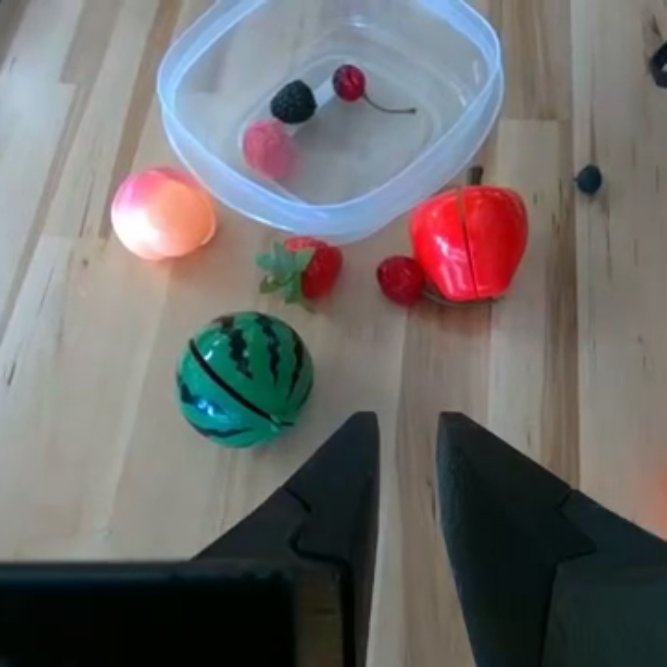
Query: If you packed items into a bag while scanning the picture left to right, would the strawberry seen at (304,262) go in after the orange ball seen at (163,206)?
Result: Yes
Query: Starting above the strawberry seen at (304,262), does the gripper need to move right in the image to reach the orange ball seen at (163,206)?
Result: No
